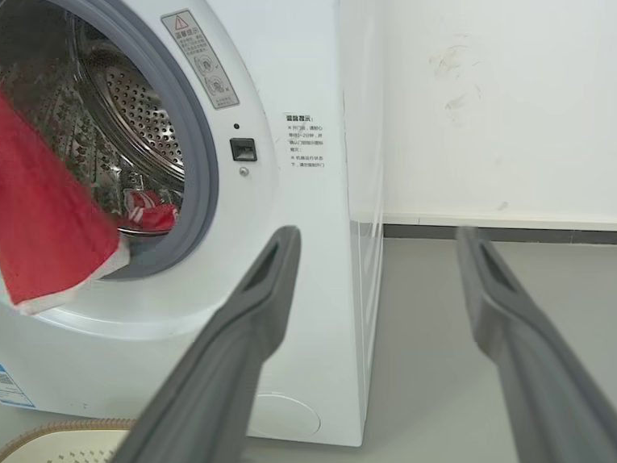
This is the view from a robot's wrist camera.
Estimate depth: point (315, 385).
I'd say 52.8 centimeters.
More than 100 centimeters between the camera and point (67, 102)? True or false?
false
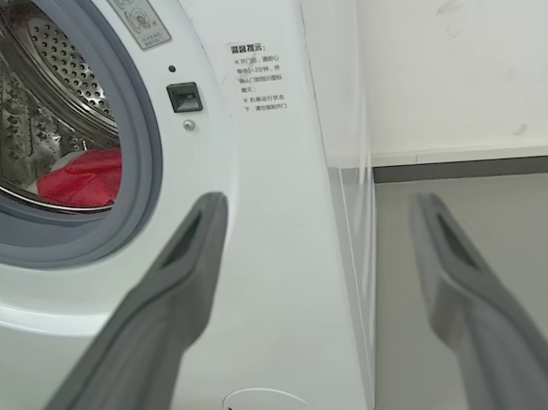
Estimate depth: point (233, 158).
I'd say 34.6 centimeters.
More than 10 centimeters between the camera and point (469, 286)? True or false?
false
